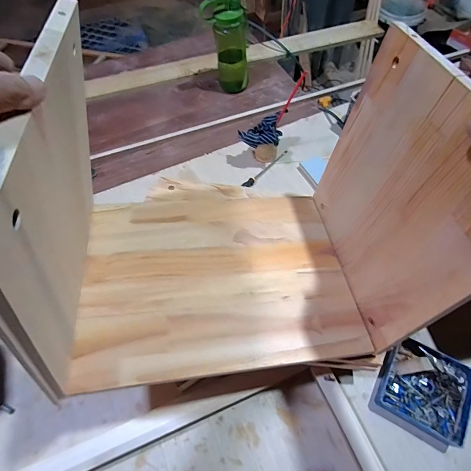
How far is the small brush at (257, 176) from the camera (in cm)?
86.2
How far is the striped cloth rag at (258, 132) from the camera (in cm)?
82.5
